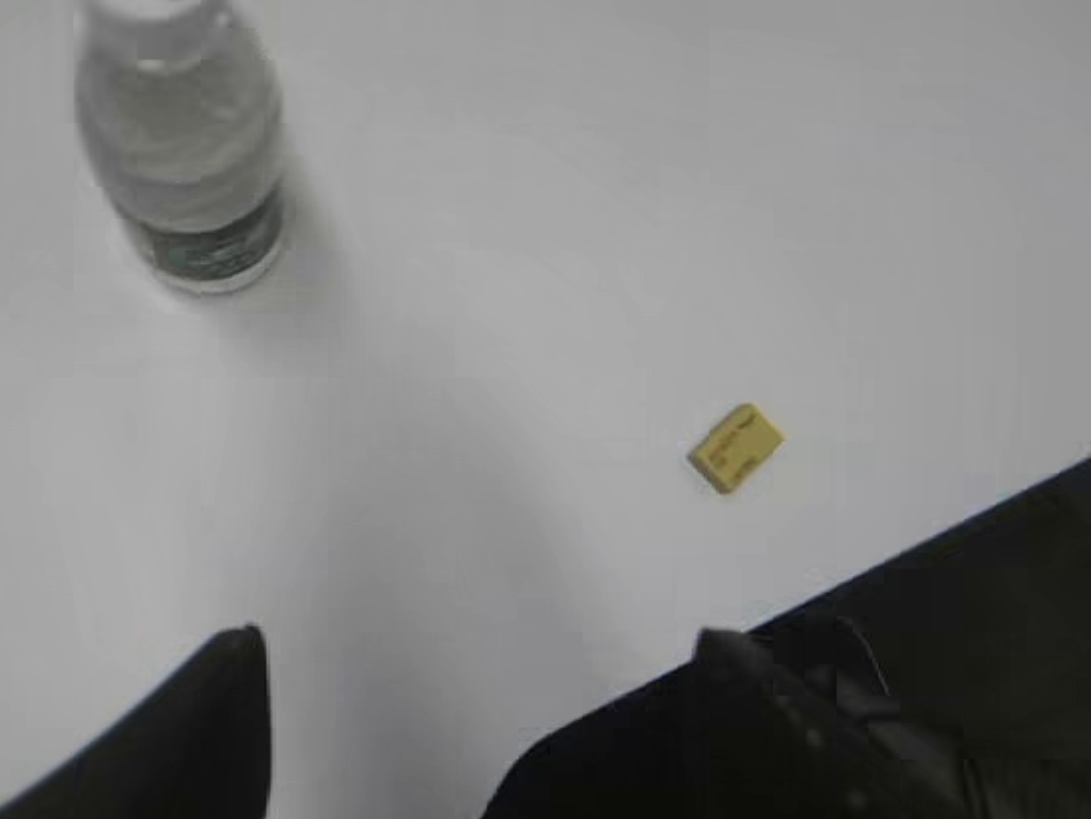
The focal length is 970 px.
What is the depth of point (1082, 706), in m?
1.227
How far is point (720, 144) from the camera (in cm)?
41.3
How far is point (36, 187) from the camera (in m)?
0.370
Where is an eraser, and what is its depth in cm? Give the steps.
Location: (736, 446)
Edges: (705, 478), (766, 418)
Size in pixels = √((766 - 705)² + (478 - 418)²) = 86 px
True size ≈ 3.4 cm
Depth = focal length · true size / size in pixels = 970 · 3.4 / 86 = 38.3 cm
